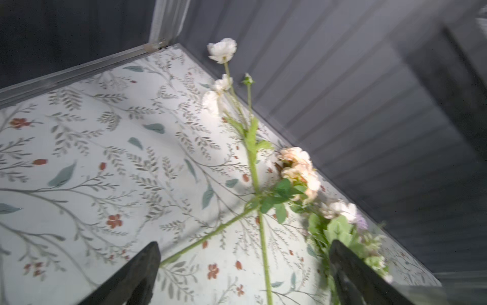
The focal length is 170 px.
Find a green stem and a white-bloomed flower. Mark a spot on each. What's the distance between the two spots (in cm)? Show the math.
Green stem: at (222, 227), depth ≈ 24.9 cm
White-bloomed flower: at (222, 50), depth ≈ 34.6 cm
Offset in the image plane ≈ 29.6 cm
Depth offset = 34.6 - 24.9 = 9.7 cm
Distance = √(offset in the image plane² + depth offset²) = √(29.6² + 9.7²) = 31.1 cm
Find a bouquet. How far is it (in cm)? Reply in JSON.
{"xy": [335, 221], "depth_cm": 28.8}
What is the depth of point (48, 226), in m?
0.157
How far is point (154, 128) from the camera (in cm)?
26.5
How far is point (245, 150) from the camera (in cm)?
36.1
